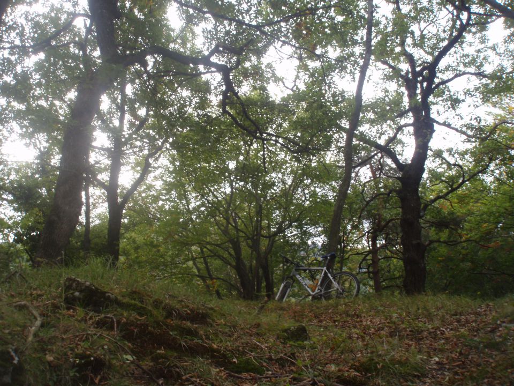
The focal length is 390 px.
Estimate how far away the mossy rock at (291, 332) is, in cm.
478.9
